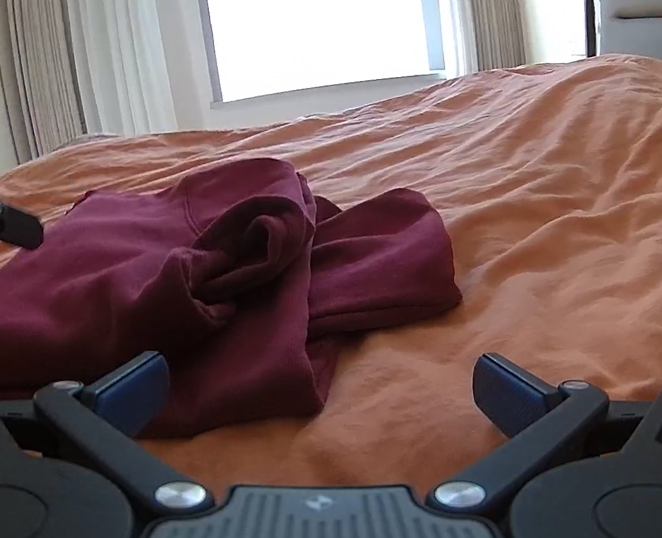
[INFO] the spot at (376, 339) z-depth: 22.5 cm
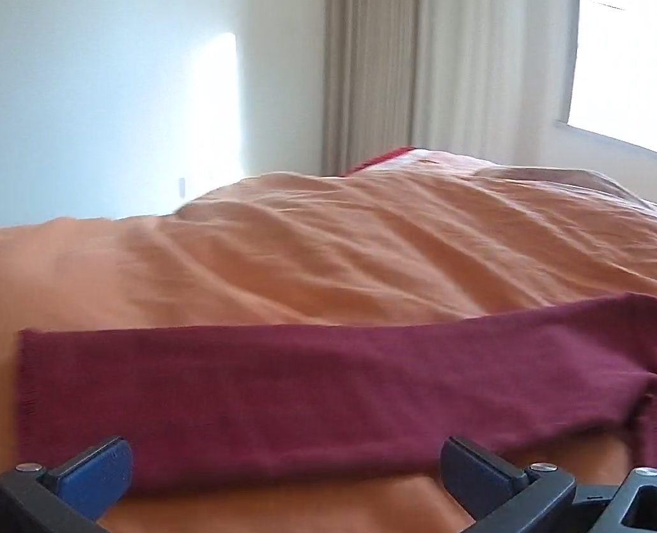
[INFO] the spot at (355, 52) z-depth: 267.7 cm
